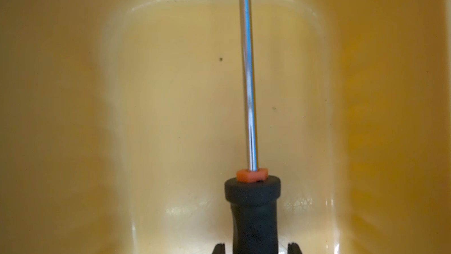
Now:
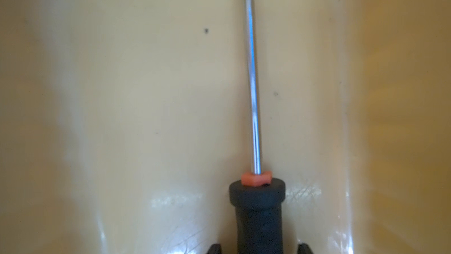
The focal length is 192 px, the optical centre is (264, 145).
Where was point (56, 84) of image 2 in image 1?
[105, 95]
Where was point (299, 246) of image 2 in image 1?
on the gripper
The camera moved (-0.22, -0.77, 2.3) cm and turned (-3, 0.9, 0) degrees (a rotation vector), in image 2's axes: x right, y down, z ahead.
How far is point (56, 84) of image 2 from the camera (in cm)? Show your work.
Match in image 1: (105, 95)
Lens distortion: small
With the camera's turn undone = (105, 95) rotated by (3, -0.9, 0) degrees = (97, 83)
Parallax in x = 97 − 56 = 41 px
Pixels from centre = 97 − 264 = -167 px
Depth = (focal length × move right − pixels from centre × move ahead) / parallax = (192 × (-0.22) − (-167) × 2.3) / 41 = (-42.24 − (-384.1)) / 41 = 341.86 / 41 = 8.3 cm
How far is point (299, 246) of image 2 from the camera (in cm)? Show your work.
Match in image 1: it moves with the camera, so can't triangulate
Depth ≈ 9.0 cm
